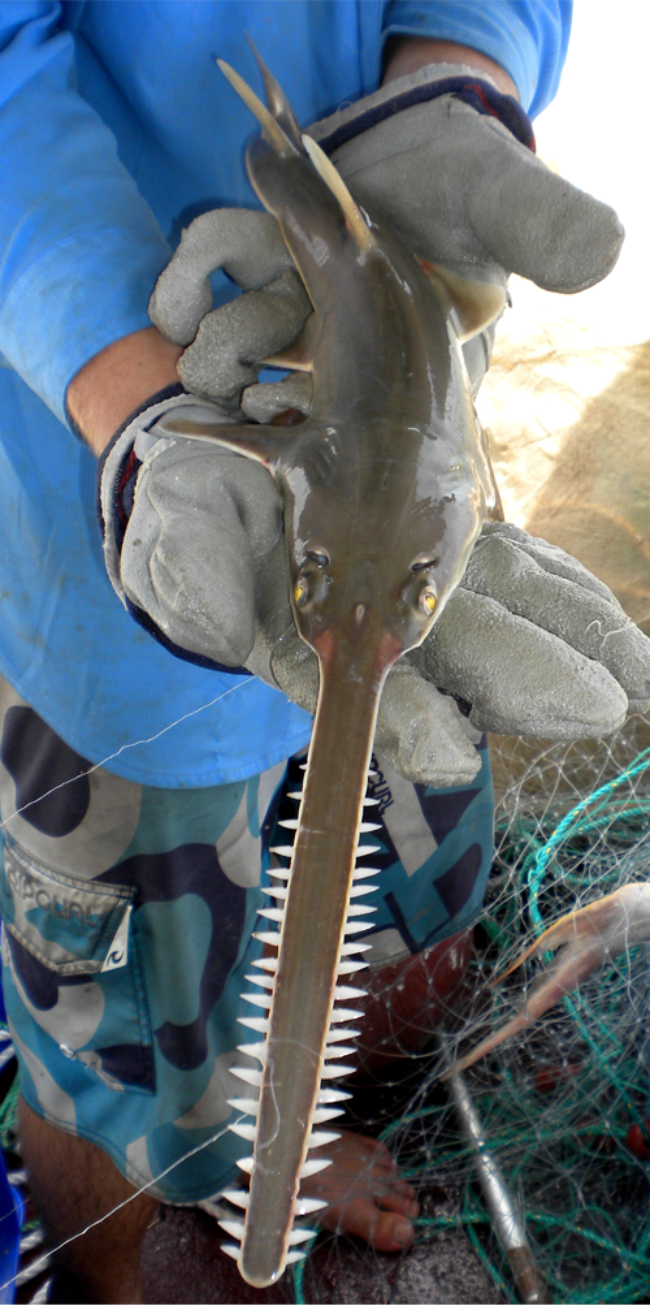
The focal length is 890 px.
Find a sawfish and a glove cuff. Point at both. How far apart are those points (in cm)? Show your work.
Sawfish: pixel (350, 609), depth ≈ 42.5 cm
Glove cuff: pixel (122, 498), depth ≈ 49.4 cm
Difference in the image plane ≈ 14.1 cm
Depth difference = 49.4 − 42.5 = 6.9 cm
Distance = √(difference in the image plane² + depth difference²) = √(14.1² + 6.9²) = 15.7 cm
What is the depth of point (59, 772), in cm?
68.1
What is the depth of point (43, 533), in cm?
63.2
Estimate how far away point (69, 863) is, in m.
0.681
